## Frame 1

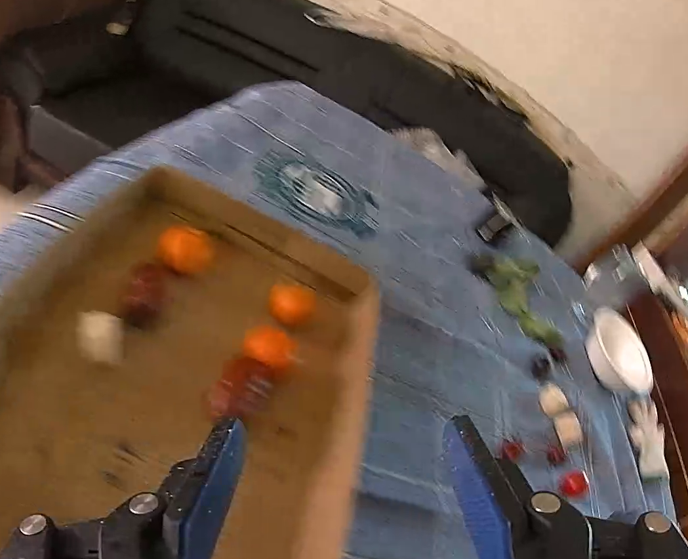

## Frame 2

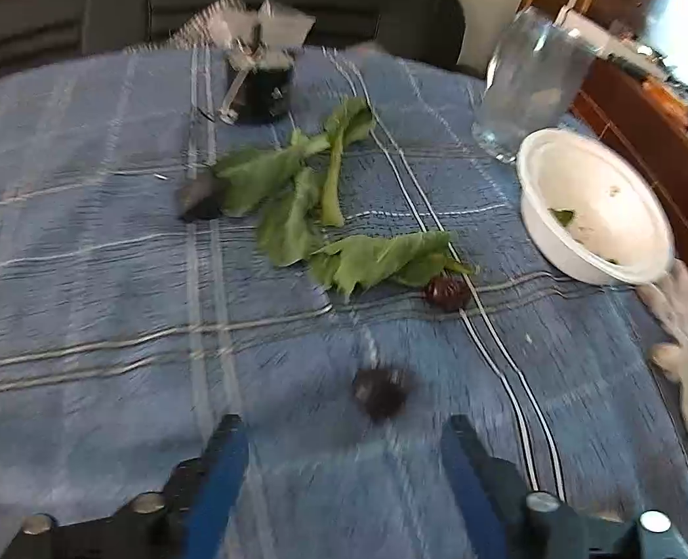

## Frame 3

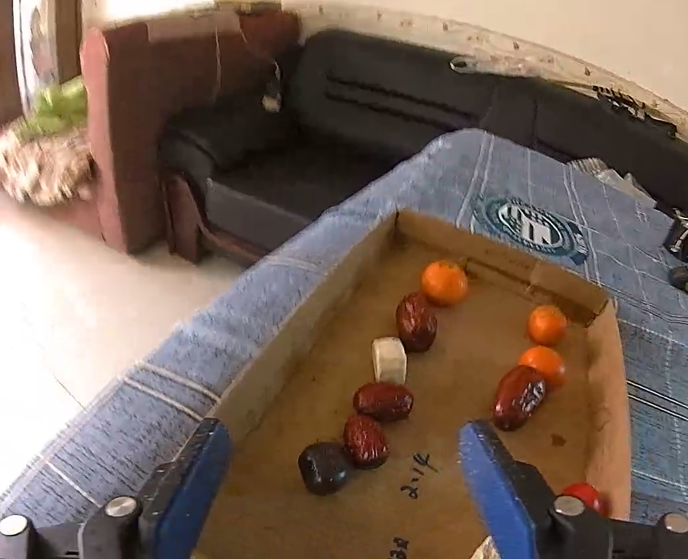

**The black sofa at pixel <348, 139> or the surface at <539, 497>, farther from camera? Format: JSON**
{"value": "black sofa at pixel <348, 139>"}

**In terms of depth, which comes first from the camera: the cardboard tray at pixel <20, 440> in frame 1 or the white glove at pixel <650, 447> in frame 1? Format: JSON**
{"value": "cardboard tray"}

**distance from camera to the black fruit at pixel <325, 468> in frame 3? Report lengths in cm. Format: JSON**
{"value_cm": 16.8}

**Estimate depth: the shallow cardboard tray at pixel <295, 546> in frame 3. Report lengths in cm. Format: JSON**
{"value_cm": 15.2}

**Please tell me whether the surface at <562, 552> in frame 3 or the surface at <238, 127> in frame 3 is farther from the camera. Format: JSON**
{"value": "surface at <238, 127> in frame 3"}

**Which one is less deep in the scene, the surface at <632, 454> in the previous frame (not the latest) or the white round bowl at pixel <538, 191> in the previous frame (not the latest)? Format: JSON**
{"value": "surface at <632, 454> in the previous frame (not the latest)"}

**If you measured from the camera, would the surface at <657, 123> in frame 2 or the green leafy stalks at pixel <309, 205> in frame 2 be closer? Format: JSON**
{"value": "green leafy stalks at pixel <309, 205> in frame 2"}

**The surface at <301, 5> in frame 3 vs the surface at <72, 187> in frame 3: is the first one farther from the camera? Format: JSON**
{"value": true}

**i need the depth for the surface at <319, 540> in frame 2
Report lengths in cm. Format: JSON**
{"value_cm": 14.5}

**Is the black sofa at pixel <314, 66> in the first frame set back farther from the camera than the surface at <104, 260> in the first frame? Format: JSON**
{"value": true}

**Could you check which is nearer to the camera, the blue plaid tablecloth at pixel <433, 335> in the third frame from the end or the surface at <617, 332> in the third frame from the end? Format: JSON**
{"value": "blue plaid tablecloth at pixel <433, 335> in the third frame from the end"}

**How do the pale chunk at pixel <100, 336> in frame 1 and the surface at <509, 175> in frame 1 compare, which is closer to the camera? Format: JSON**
{"value": "pale chunk at pixel <100, 336> in frame 1"}

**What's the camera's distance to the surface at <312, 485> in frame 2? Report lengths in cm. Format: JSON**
{"value_cm": 15.8}

